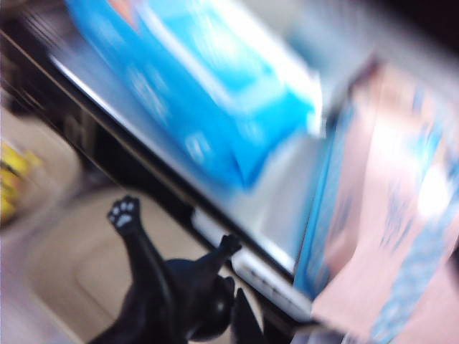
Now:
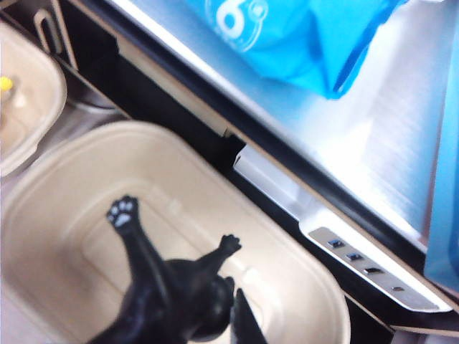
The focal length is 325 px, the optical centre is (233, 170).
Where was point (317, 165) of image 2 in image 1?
[243, 228]
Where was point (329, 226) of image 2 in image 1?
[252, 264]
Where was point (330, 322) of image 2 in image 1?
hidden
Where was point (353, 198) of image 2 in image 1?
[262, 247]
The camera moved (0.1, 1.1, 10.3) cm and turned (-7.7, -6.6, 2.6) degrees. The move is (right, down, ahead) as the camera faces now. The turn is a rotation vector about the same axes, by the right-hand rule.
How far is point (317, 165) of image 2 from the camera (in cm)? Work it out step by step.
Same point in image 1: (243, 228)
Lens distortion: small
Corrected for the turn = (243, 228) rotated by (7.7, 6.6, -2.6) degrees = (282, 183)
Disparity in x = 282 - 317 = -35 px
Pixels from centre = 282 - 233 = 49 px
Depth = (focal length * move right - pixels from centre * move ahead) / disparity = (325 * 0.1 - 49 * 10.3) / (-35) = (32.5 - 504.7) / (-35) = -472.2 / (-35) = 13.5 cm
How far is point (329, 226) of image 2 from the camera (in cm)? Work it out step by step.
Same point in image 1: (252, 264)
Lens distortion: small
Corrected for the turn = (252, 264) rotated by (7.7, 6.6, -2.6) degrees = (292, 217)
Disparity in x = 292 - 329 = -37 px
Pixels from centre = 292 - 233 = 59 px
Depth = (focal length * move right - pixels from centre * move ahead) / disparity = (325 * 0.1 - 59 * 10.3) / (-37) = (32.5 - 607.7) / (-37) = -575.2 / (-37) = 15.5 cm
